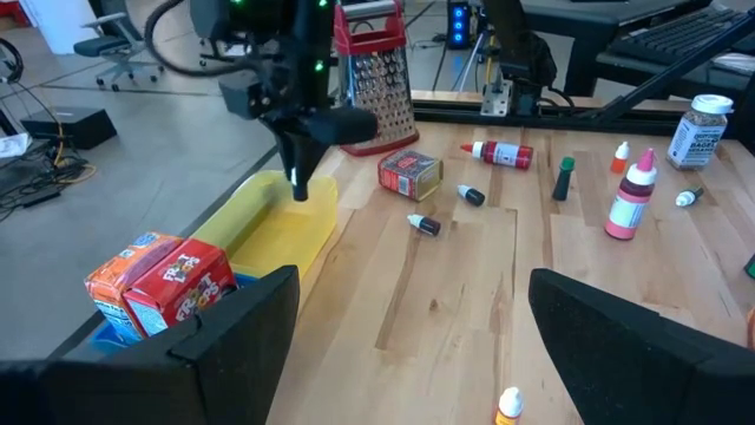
- Would nudging the camera leftward bring the red box near x=190, y=279 closer to the middle of the view?
= yes
- Starting from the centre of the picture, which direction leads away from the tiny bottle near x=638, y=183, right or left?
= left
